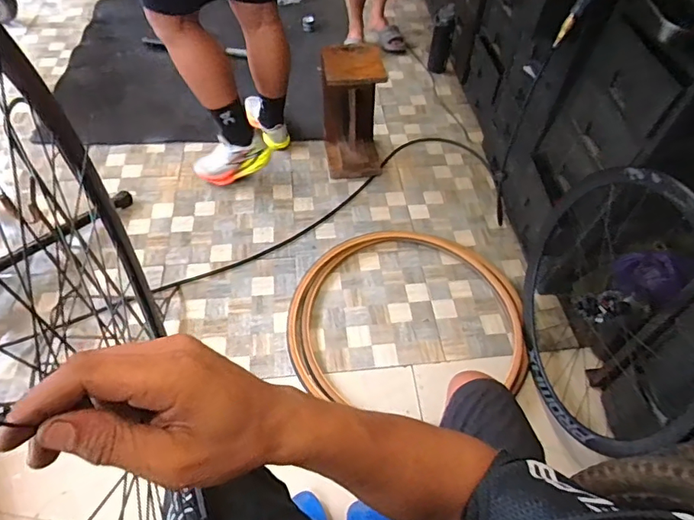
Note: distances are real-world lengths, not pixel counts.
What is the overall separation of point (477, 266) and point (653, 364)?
0.595m

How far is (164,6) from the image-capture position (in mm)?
1276

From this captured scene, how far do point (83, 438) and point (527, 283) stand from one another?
1348 mm

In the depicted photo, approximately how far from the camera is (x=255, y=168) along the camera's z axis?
5.188 feet

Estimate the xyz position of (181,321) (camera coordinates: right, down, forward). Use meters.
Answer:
(-0.454, 0.168, 1.343)

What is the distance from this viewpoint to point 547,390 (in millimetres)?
1176

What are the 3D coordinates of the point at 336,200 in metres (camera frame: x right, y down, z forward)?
(-0.036, -0.206, 1.657)

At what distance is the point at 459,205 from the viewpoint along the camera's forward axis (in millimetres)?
1674

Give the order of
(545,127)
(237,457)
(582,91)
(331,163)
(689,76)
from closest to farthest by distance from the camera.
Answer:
(237,457)
(689,76)
(582,91)
(545,127)
(331,163)

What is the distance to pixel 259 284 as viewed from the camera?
1428 millimetres

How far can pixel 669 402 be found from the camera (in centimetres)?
96.0

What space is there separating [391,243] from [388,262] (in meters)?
0.079

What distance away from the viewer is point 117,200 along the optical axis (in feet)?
5.177

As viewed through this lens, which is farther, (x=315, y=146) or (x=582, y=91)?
(x=315, y=146)

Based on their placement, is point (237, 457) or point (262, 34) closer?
point (237, 457)

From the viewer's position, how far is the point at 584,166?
120.1 centimetres

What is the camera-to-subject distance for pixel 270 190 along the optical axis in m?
1.670

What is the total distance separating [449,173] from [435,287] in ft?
1.808

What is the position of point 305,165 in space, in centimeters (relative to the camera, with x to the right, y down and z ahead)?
(-15.1, -35.1, 176.2)

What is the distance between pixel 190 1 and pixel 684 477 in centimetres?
147.2

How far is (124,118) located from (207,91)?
61.4 cm

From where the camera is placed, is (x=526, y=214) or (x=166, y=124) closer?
(x=526, y=214)

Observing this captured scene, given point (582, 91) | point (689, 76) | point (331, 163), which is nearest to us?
point (689, 76)
